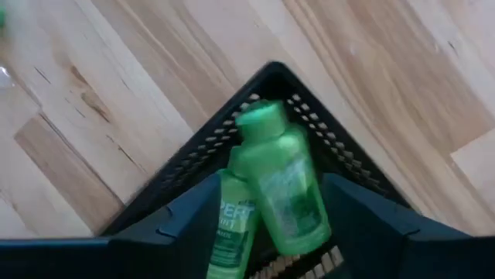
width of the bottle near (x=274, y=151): 4cm
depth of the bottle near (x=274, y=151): 13cm
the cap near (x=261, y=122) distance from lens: 12cm
